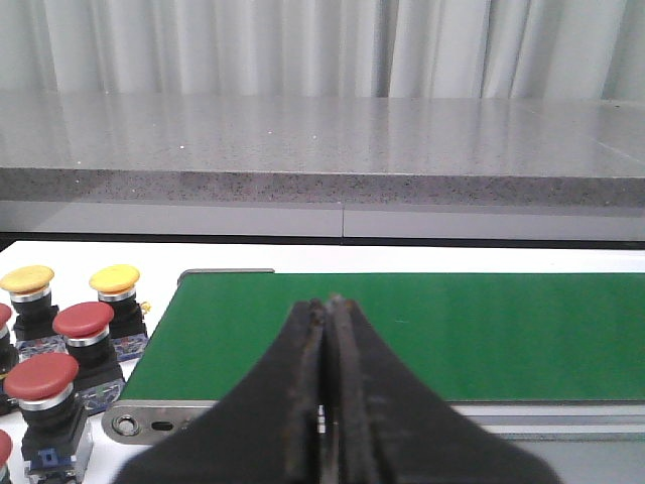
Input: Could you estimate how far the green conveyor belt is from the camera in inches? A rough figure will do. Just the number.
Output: 13
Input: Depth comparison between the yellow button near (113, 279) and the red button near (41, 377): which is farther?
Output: yellow button
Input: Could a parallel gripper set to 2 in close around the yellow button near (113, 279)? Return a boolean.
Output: true
